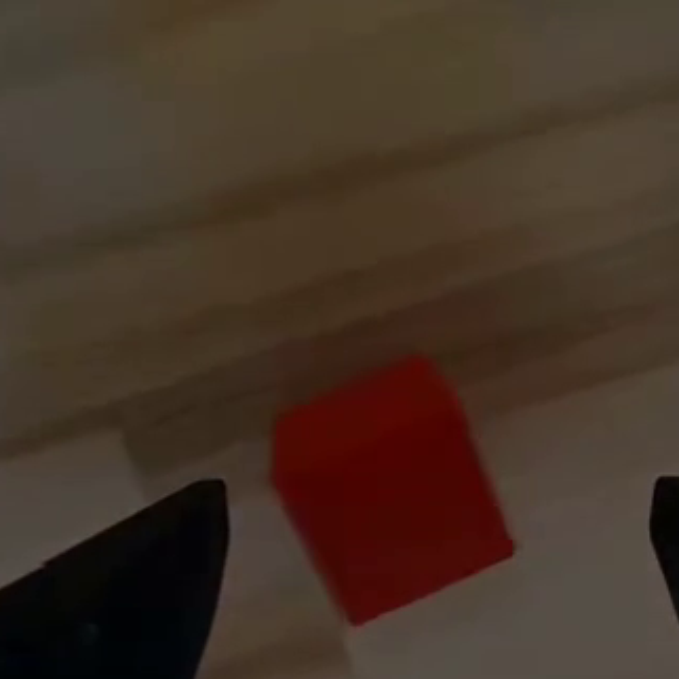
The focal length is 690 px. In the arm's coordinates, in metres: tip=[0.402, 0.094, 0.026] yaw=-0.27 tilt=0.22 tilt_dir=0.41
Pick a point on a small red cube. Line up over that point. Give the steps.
Small red cube: at (389, 486)
Going straight down, the gripper lands at: (445, 504)
Offset right in the picture ≈ -0.010 m
Offset up in the picture ≈ 0.007 m
Picture right, in the arm's axes = (cos(yaw), sin(yaw)) = (cos(-0.27), sin(-0.27)) = (0.964, -0.267)
Picture up, in the arm's axes = (-sin(yaw), cos(yaw)) = (0.267, 0.964)
Move = offset right * picture right + offset up * picture up = -0.010 * (0.964, -0.267) + 0.007 * (0.267, 0.964) = (-0.008, 0.009) m
Target = tip + move = (0.402, 0.094) + (-0.008, 0.009) = (0.394, 0.103) m
Distance to move = sqrt((-0.008)^2 + 0.009^2) = 0.012 m
Lined up before moving (within 0.02 m)? 0.012 < 0.02, so yes
